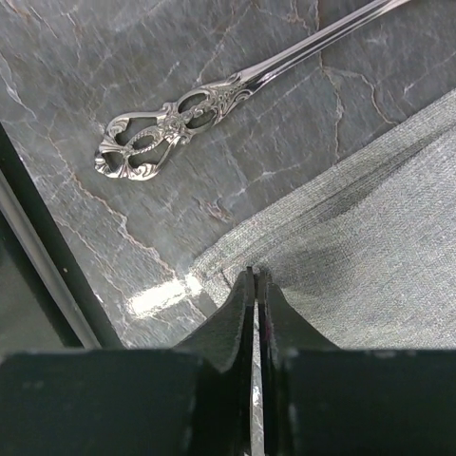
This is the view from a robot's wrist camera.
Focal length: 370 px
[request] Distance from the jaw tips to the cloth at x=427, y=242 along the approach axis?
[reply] 0.012 m
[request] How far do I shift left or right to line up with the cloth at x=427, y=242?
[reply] right by 0.070 m
